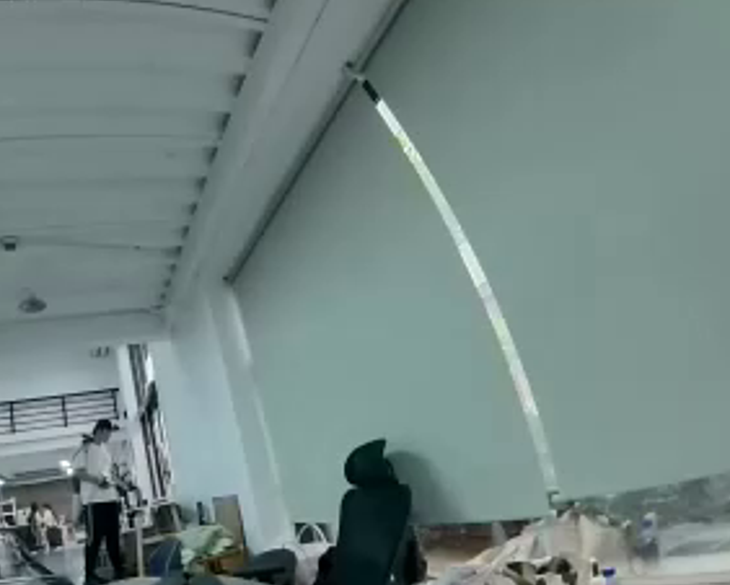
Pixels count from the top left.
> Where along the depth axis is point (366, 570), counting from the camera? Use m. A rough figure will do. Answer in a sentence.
The distance between the lens and point (366, 570) is 1.2 meters.
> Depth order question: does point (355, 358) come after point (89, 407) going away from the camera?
Nope.
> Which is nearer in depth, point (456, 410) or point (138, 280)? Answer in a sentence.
Of point (456, 410) and point (138, 280), the lower depth value goes to point (456, 410).
